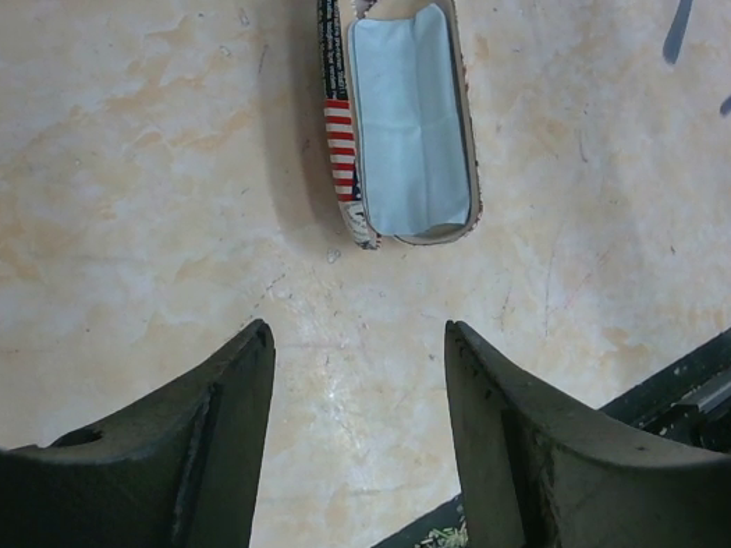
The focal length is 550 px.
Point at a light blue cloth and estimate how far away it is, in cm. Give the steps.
Pixel: (412, 156)
Opposite edges: (394, 22), (422, 232)
Size in the image = sqrt((422 - 394)^2 + (232 - 22)^2) = 212 px
Real size ≈ 13.4 cm
Depth = focal length * real size / size in the image = 550 * 13.4 / 212 = 34.8 cm
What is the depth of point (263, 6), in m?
0.318
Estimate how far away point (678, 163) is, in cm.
48.0
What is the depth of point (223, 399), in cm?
9.7
